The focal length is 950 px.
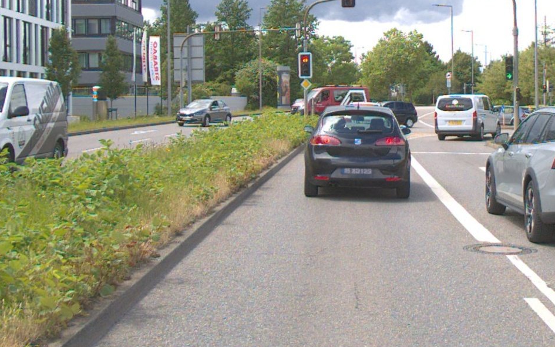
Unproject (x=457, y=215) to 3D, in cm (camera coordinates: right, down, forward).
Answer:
(247, 56, 1296)

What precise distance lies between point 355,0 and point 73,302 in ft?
124

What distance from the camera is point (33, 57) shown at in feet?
237

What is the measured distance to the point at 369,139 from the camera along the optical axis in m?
14.6

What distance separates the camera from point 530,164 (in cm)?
1083

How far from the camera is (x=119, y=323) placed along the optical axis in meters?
6.63

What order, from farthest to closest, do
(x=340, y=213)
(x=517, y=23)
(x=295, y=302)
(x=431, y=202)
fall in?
(x=517, y=23) → (x=431, y=202) → (x=340, y=213) → (x=295, y=302)

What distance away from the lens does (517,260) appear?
30.3 feet

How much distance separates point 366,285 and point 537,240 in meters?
3.11

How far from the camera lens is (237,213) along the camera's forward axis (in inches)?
513

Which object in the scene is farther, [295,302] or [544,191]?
[544,191]

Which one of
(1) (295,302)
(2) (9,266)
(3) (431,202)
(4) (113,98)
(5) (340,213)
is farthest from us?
(4) (113,98)

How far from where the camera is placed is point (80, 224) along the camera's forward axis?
8.01m

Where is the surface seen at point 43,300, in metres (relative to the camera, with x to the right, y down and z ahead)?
(-1.34, 0.70, 5.71)

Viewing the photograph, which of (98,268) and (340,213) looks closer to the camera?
(98,268)

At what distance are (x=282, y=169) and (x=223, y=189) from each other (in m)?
7.91

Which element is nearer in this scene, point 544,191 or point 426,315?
point 426,315

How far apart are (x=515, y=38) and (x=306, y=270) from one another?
26638 millimetres

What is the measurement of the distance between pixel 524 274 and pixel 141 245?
3.41 m

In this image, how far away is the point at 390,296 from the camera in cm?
759

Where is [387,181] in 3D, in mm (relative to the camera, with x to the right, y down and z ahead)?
(1636, 114, 14127)

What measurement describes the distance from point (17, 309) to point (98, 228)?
1871 millimetres

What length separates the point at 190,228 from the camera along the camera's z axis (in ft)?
34.4
